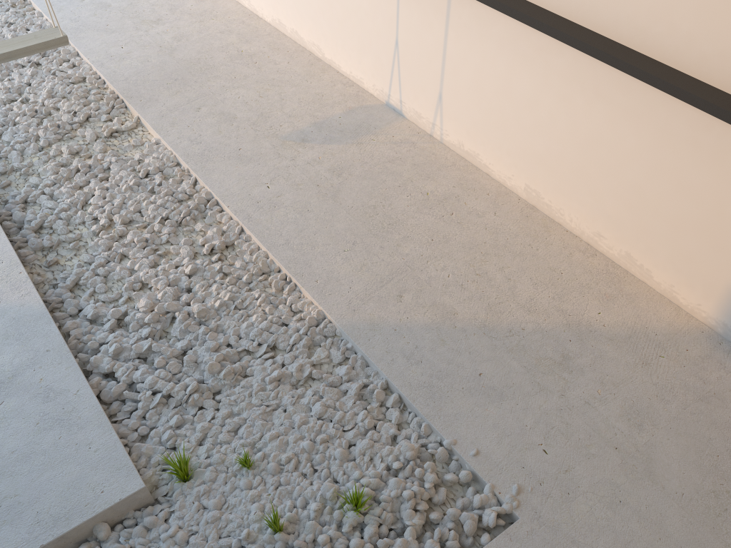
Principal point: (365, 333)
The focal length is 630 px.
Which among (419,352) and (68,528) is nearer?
(68,528)

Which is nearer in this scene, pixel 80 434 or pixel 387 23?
pixel 80 434

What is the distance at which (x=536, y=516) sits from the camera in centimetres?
183

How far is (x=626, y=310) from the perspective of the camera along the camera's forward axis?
2.35 metres

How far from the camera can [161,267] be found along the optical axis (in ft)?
8.40

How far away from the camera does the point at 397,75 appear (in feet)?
10.2

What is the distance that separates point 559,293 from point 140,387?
1562 mm

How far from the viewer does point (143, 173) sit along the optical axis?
2.95 m

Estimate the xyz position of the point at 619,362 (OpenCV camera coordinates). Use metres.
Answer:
(0.89, 0.10, 2.19)

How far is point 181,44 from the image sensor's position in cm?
375

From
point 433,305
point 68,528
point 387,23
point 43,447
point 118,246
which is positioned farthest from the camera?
point 387,23

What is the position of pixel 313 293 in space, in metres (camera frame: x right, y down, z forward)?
(-0.20, -0.15, 2.41)

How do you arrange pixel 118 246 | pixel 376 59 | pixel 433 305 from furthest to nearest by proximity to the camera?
1. pixel 376 59
2. pixel 118 246
3. pixel 433 305

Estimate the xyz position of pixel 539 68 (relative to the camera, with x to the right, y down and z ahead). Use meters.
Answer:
(0.66, -1.00, 2.38)

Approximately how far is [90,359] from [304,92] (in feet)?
6.36

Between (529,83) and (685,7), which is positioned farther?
(529,83)

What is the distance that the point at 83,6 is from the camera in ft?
13.4

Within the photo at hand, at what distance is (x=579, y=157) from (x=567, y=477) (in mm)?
1242

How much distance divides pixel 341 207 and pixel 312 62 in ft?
4.36

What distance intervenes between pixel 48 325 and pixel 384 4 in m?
2.06

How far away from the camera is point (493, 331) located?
7.50 feet

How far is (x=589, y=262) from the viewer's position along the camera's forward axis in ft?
8.26

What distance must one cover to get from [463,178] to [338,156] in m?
0.60
